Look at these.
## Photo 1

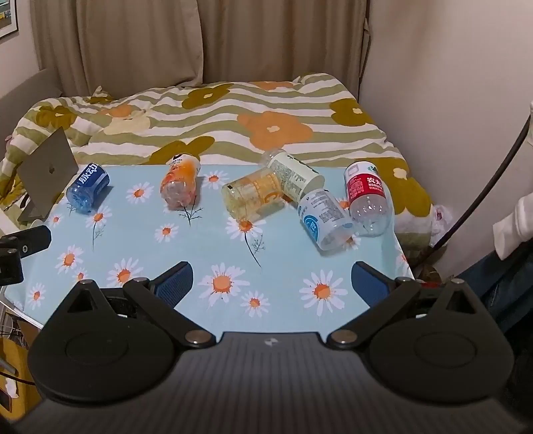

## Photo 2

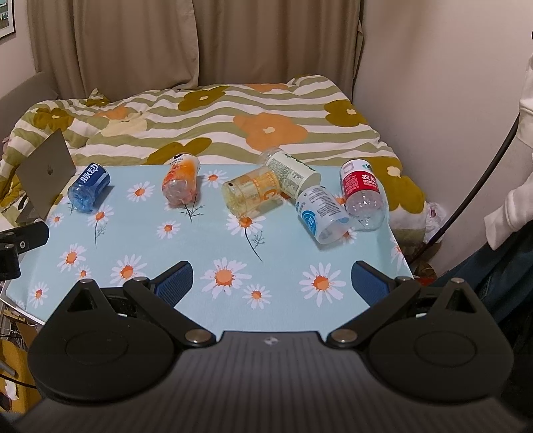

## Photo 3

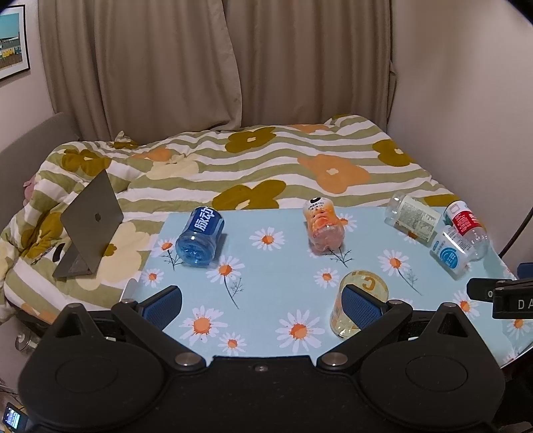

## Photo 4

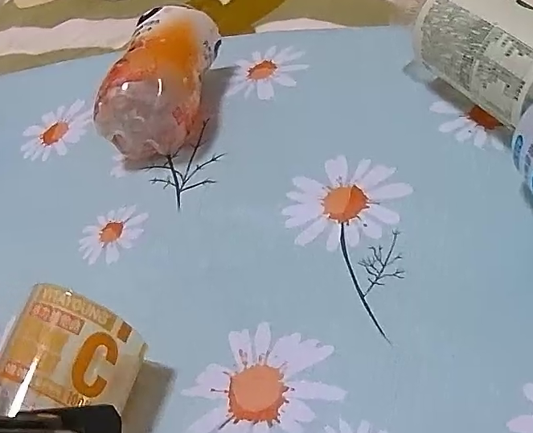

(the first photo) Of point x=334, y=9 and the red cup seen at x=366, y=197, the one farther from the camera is point x=334, y=9.
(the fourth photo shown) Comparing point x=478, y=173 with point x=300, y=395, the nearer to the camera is point x=300, y=395.
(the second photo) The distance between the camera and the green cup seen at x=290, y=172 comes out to 410 millimeters.
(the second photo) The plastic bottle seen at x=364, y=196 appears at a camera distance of 375 millimeters.
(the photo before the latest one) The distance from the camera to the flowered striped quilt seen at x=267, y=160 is 1005 millimeters.
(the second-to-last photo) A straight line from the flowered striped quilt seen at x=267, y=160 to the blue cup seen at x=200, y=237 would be 711 millimeters long.
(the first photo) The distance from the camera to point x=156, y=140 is 921 millimeters.
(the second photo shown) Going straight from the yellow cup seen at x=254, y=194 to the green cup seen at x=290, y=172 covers 72 millimeters.
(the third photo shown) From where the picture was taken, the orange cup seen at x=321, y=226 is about 385 millimeters away.
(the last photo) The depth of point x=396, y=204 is 287 millimeters.
